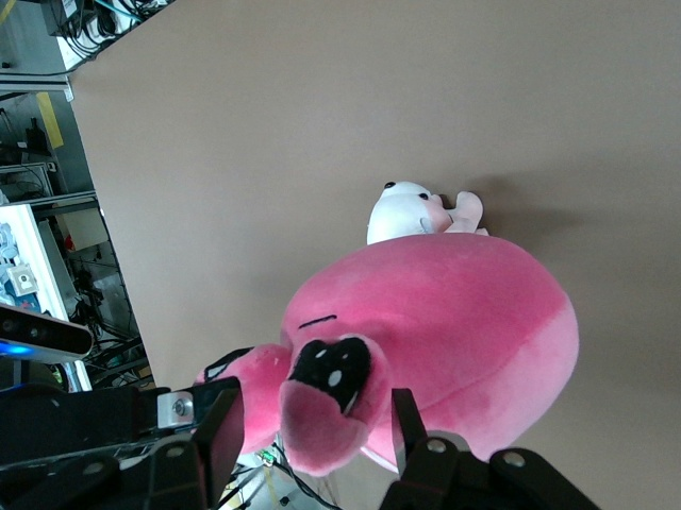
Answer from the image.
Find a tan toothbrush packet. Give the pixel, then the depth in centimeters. Not visible
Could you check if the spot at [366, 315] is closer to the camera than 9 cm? No
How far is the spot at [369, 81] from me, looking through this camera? 62.4 cm
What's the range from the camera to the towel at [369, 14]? Not in this picture
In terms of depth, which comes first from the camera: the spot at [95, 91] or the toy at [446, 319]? The toy at [446, 319]
